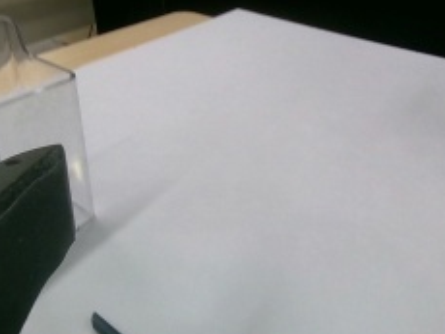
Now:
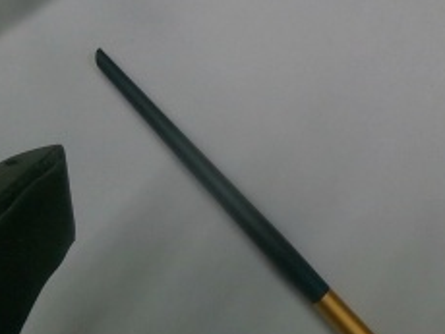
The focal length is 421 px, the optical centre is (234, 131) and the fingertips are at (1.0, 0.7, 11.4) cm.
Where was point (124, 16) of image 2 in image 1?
[114, 283]
